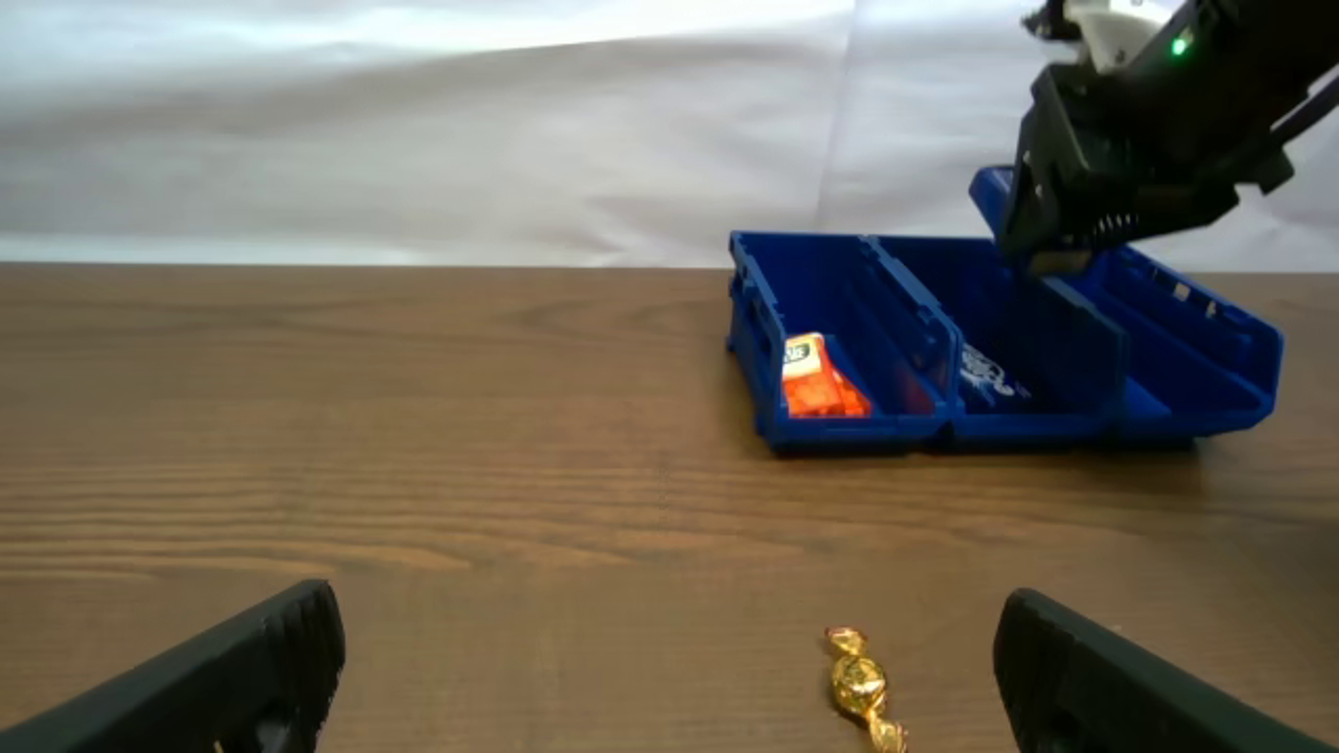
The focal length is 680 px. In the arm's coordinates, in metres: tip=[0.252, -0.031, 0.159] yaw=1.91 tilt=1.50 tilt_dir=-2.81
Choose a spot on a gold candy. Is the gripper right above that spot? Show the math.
Gold candy: at (858, 672)
Going straight down, the gripper lands: below the image
Offset right in the image ≈ 0.082 m
Offset up in the image ≈ 0.109 m
Image right, in the arm's axes = (cos(yaw), sin(yaw)) = (cos(1.91), sin(1.91)) = (-0.333, 0.943)
Image up, in the arm's axes = (-sin(yaw), cos(yaw)) = (-0.943, -0.333)
Move = offset right × image right + offset up × image up = 0.082 × (-0.333, 0.943) + 0.109 × (-0.943, -0.333) = (-0.130, 0.041) m
Target = tip + move = (0.252, -0.031) + (-0.130, 0.041) = (0.122, 0.010) m
Distance to move = √((-0.130)² + 0.041²) = 0.136 m
Lined up (within 0.02 m)? 0.136 ≥ 0.02, so no
